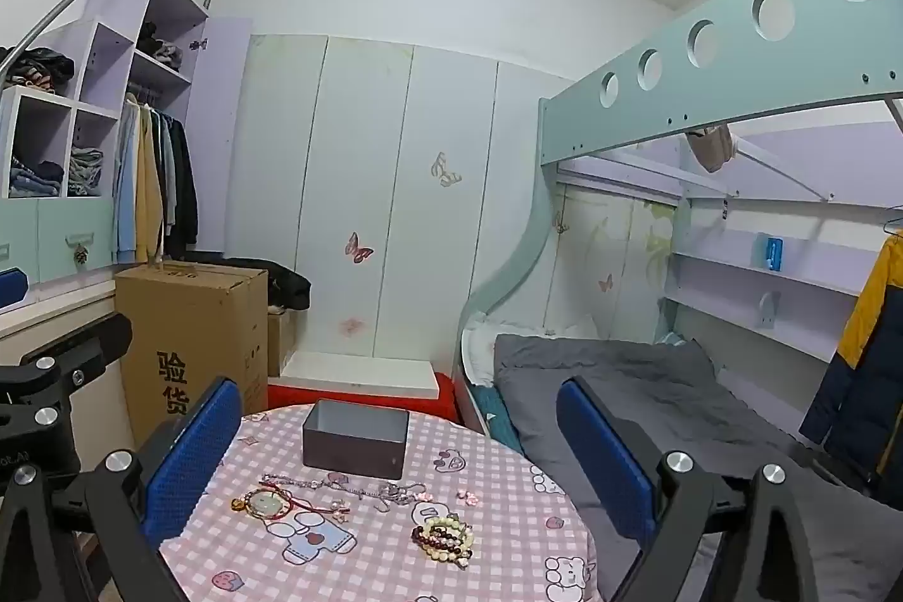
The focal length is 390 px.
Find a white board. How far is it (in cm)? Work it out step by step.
Pixel: (449, 105)
Edge pixels: (392, 204), (479, 216)
Size in the image = √((479 - 392)² + (216 - 204)²) = 88 px
True size ≈ 38.8 cm
Distance = focal length × true size / size in the image = 390 × 38.8 / 88 = 172.0 cm
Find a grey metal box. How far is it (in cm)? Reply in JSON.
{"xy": [361, 440], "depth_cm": 48.5}
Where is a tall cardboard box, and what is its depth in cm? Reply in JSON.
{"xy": [199, 319], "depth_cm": 100.2}
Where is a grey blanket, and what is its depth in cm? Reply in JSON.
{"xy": [663, 388], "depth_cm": 120.6}
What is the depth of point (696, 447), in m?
0.795
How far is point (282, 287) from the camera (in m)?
1.447
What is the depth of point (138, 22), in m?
0.969
